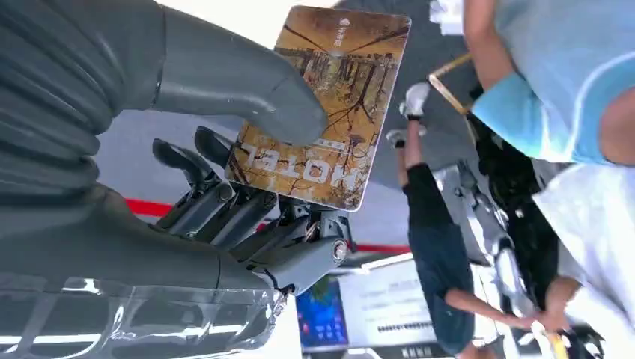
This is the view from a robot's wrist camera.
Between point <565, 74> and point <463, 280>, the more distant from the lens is point <463, 280>.
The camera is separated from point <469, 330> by 142.1 centimeters.
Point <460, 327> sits 141.8 centimeters from the camera.
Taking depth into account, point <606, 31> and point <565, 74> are 7.3 centimeters apart.
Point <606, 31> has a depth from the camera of 48.4 centimeters.
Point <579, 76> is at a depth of 49.7 centimeters.
